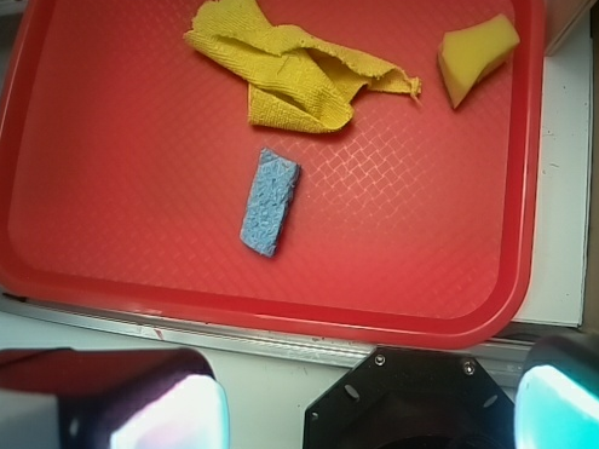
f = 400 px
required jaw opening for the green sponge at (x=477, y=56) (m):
0.04
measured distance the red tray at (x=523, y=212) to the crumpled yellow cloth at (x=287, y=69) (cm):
19
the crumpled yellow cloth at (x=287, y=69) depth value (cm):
27
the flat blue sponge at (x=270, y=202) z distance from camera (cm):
27
